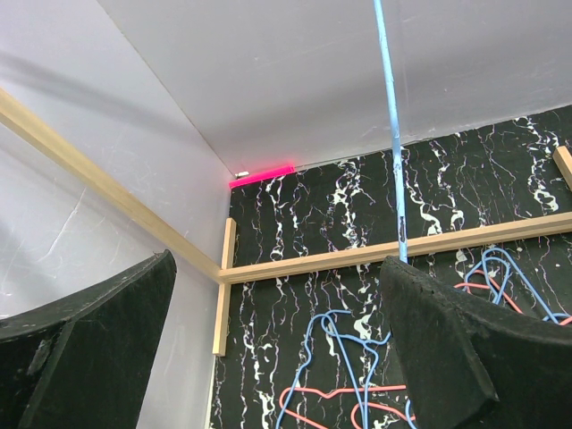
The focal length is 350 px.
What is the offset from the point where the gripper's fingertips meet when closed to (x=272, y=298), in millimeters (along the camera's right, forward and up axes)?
(-12, 475, -127)

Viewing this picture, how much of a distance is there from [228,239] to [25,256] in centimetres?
38.7

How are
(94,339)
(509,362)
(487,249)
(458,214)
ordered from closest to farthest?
(509,362)
(94,339)
(487,249)
(458,214)

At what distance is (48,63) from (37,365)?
1.538ft

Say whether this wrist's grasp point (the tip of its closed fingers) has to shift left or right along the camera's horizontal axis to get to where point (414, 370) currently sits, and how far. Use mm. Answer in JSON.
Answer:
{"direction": "right", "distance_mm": 44}

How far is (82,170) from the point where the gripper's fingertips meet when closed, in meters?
0.333

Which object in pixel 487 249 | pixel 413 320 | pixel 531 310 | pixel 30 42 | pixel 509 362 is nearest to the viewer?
pixel 509 362

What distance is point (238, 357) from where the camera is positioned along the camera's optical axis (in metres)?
0.590

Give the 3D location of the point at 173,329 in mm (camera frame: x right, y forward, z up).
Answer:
(-168, 556, -179)

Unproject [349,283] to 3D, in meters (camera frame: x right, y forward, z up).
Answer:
(0.117, 0.585, -0.111)

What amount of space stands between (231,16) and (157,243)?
1.208ft

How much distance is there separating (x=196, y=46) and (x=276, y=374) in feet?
1.794

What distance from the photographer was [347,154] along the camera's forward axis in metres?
0.731

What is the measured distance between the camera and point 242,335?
0.608 metres

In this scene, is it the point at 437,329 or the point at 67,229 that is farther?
the point at 67,229

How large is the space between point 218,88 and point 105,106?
0.214 m

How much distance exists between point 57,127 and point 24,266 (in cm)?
16.8

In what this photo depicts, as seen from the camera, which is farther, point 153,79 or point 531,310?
point 153,79

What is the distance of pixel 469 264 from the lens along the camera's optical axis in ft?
1.741

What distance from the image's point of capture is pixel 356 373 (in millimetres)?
510

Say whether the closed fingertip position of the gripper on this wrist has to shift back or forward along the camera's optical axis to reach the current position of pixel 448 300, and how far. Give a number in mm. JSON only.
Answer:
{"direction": "back", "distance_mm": 58}

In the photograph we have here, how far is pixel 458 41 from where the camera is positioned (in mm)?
542

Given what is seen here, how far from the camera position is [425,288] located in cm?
10.2

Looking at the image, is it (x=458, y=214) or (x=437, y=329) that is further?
(x=458, y=214)

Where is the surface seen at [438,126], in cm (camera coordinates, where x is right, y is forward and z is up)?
(30.6, 67.2, 17.4)

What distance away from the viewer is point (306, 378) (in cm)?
53.2

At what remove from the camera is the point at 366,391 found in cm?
49.2
